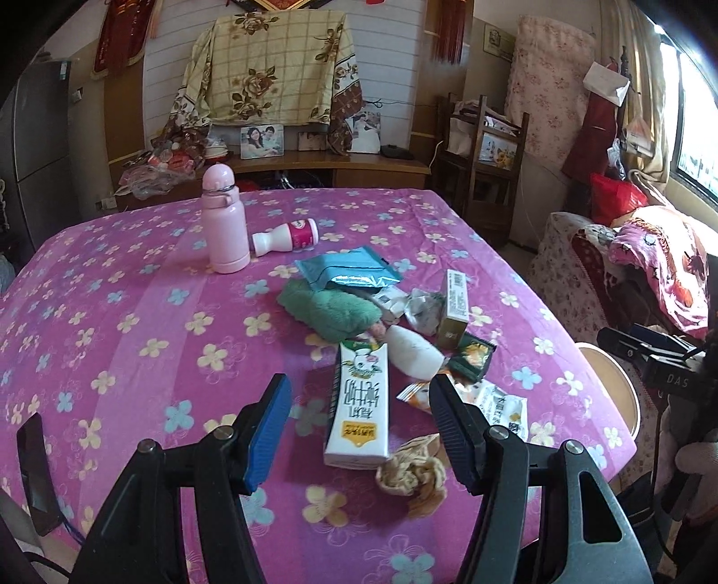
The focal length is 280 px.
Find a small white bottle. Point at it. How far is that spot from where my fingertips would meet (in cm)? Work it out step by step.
Where the fingertips would meet: at (357, 380), depth ~ 13.1 cm
Small white bottle: at (287, 238), depth ~ 43.2 cm
Forward = object depth - fingertip depth = 43.2 - 13.1 = 30.1 cm
Right of the fingertips ~ -11.5 cm
Down from the fingertips ~ -14.9 cm
Distance = sqrt(forward**2 + right**2 + down**2) = sqrt(30.1**2 + (-11.5)**2 + (-14.9)**2) = 35.5 cm
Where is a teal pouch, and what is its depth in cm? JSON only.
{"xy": [346, 270], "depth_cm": 33.2}
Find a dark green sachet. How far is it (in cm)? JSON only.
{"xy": [471, 360], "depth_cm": 26.5}
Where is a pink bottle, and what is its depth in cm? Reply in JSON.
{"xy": [225, 220], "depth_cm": 34.6}
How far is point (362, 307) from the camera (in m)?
0.292
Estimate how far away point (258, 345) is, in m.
0.300
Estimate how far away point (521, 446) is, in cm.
6.3
